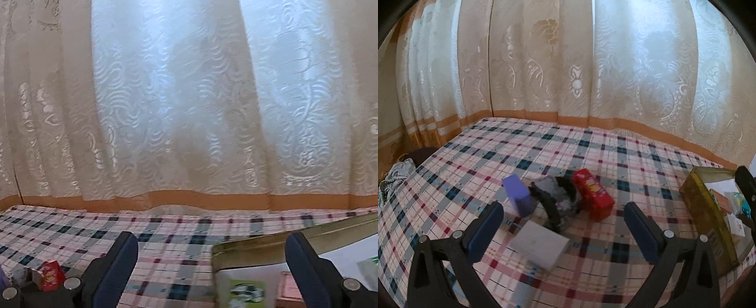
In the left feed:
The range from the camera to the pink box at (288, 296) is 17cm.
The camera's distance to the gold tin at (323, 238) comes out to 24cm.
The actual distance between the pink box at (288, 296) and the gold tin at (323, 238) is close to 10cm.
The straight-line distance between the green box at (244, 307) and point (154, 296) is 11cm.
Measured in 3D, the distance from point (215, 76) to point (314, 62) is 15cm.
The camera's distance to point (215, 76) comes out to 34cm.
Point (111, 13) is farther from the camera than point (154, 296) by 13cm.
